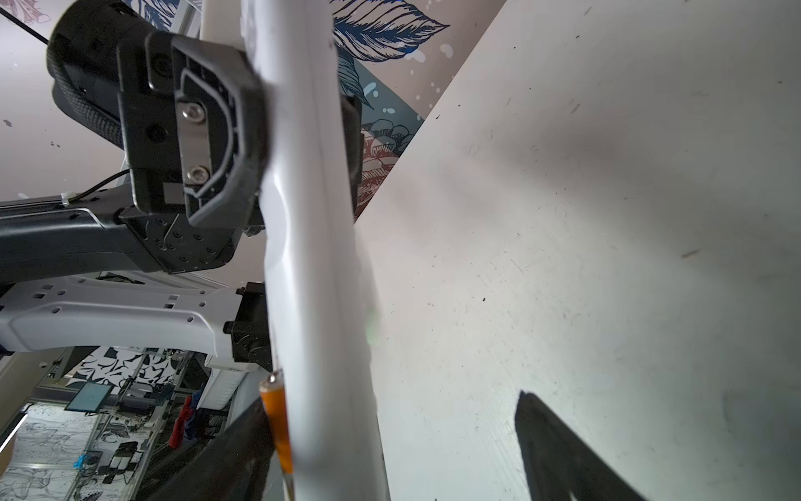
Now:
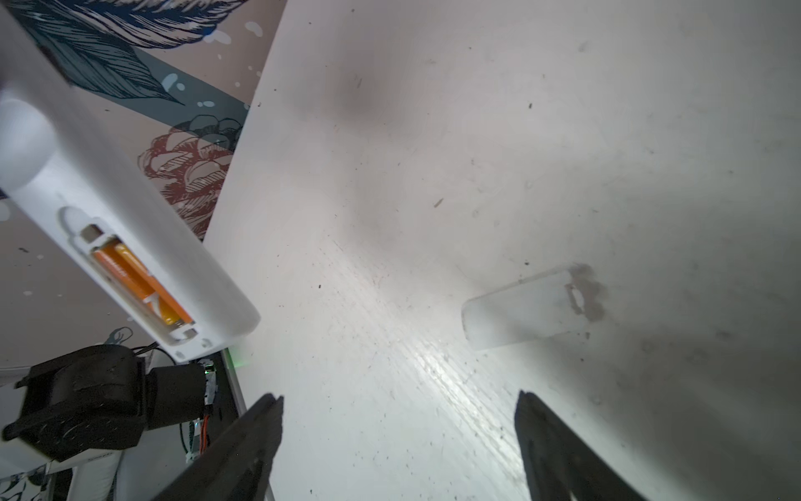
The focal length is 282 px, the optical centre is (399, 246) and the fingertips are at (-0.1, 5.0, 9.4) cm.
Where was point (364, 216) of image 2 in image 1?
[561, 243]
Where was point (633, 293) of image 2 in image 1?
out of view
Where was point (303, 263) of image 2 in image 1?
[466, 271]
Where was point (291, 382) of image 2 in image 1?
[428, 381]
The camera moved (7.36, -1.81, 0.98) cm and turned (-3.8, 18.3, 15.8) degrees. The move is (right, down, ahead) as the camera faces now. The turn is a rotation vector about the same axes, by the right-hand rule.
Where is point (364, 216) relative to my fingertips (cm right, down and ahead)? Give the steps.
Same point in image 1: (561, 243)
Lens distortion: small
With the camera's turn undone = (561, 243) rotated by (3.8, -18.3, -15.8) degrees = (450, 198)
Parallax in x = 450 - 364 = 86 px
Pixels from centre = 450 - 399 = 51 px
Depth = (focal length × move right - pixels from centre × move ahead) / parallax = (282 × 7.36 - 51 × 0.98) / 86 = (2075.52 - 49.98) / 86 = 2025.54 / 86 = 23.6 cm
Right of the camera = (x - centre x) × depth / focal length = (364 - 399) × 23.6 / 282 = -2.9 cm
Down from the camera = (y - centre y) × depth / focal length = (216 - 246) × 23.6 / 282 = -2.5 cm
From the fingertips = (right, down, depth) - fingertips = (-2.9, -2.5, 23.6) - (-0.1, 5.0, 9.4) = (-2.8, -7.5, 14.2) cm
Would closing now pinch that exact spot? no
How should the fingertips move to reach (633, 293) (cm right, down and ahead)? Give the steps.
Same point in image 1: out of view, so can't triangulate
Depth ≈ 11.7 cm
Right of the camera = (x - centre x) × depth / focal length = (633 - 399) × 11.7 / 282 = 9.7 cm
Down from the camera = (y - centre y) × depth / focal length = (293 - 246) × 11.7 / 282 = 1.9 cm
From the fingertips = (right, down, depth) - fingertips = (9.7, 1.9, 11.7) - (-0.1, 5.0, 9.4) = (9.8, -3.1, 2.3) cm
Would closing now pinch that exact spot? no
